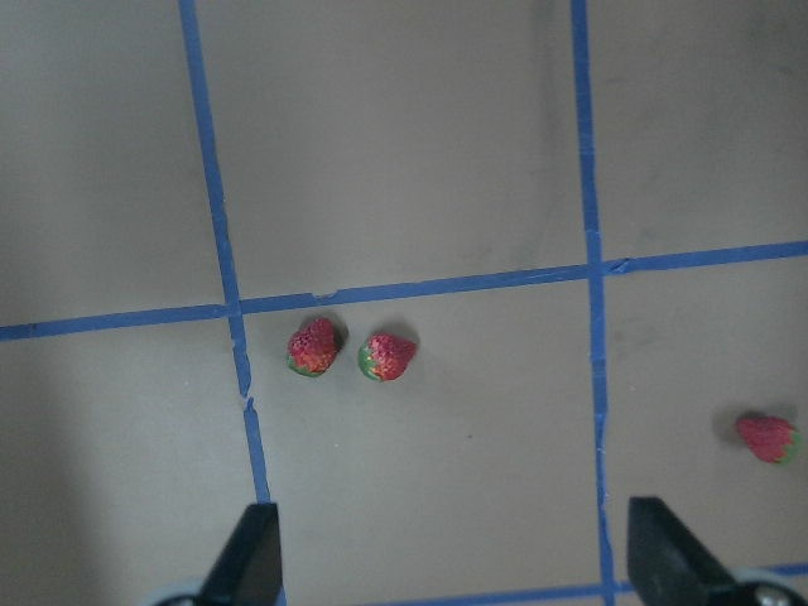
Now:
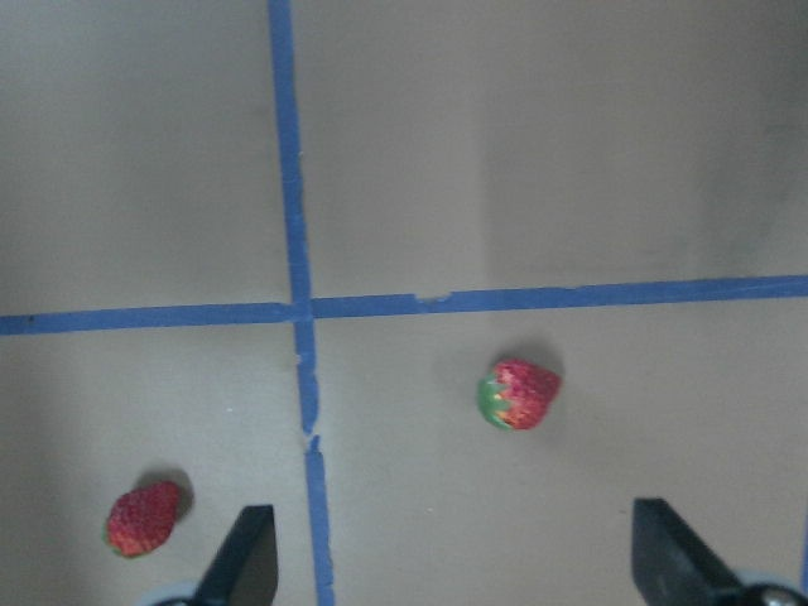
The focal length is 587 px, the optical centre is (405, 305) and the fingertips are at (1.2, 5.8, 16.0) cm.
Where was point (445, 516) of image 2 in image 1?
[346, 449]
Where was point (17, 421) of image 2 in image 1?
[27, 403]
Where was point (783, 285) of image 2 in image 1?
[555, 274]
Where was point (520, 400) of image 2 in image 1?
[384, 359]
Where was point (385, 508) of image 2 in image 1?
[304, 446]
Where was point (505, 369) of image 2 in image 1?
[374, 339]
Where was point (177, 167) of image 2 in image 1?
[137, 213]
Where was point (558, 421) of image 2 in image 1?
[418, 375]
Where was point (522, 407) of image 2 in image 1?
[385, 363]
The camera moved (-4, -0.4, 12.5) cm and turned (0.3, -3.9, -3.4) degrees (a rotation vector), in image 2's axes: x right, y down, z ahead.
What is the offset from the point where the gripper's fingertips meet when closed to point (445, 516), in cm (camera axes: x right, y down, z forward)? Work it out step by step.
Same point in image 1: (346, 449)
Lens distortion: small
Without the rotation = (346, 449) rotated by (-0.3, 3.9, 3.4) degrees = (378, 449)
Shift in x = 378 - 445 = -67 px
Pixels from centre = 378 - 405 = -27 px
Depth = (focal length * move right - pixels from centre * move ahead) / shift = (587 * (-4) - (-27) * 12.5) / (-67) = (-2348 - (-337.5)) / (-67) = -2010.5 / (-67) = 30.0 cm
Right of the camera = (x - centre x) * depth / focal length = (445 - 405) * 30.0 / 587 = 2.0 cm
Down from the camera = (y - centre y) * depth / focal length = (516 - 305) * 30.0 / 587 = 10.8 cm
Offset = (right, down, depth) - fingertips = (2.0, 10.8, 30.0) - (1.2, 5.8, 16.0) = (0.8, 5.0, 14.0) cm
Between the fingers? no
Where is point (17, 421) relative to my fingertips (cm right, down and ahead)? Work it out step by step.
Same point in image 1: (27, 403)
Lens distortion: small
Without the rotation = (27, 403) rotated by (-0.3, 3.9, 3.4) degrees = (76, 382)
Shift in x = 76 - 17 = 59 px
Pixels from centre = 76 - 405 = -329 px
Depth = (focal length * move right - pixels from centre * move ahead) / shift = (587 * (-4) - (-329) * 12.5) / 59 = (-2348 - (-4112.5)) / 59 = 1764.5 / 59 = 29.9 cm
Right of the camera: about -20.0 cm
Down from the camera: about 5.9 cm
Offset = (right, down, depth) - fingertips = (-20.0, 5.9, 29.9) - (1.2, 5.8, 16.0) = (-21.2, 0.1, 13.9) cm
Between the fingers? no
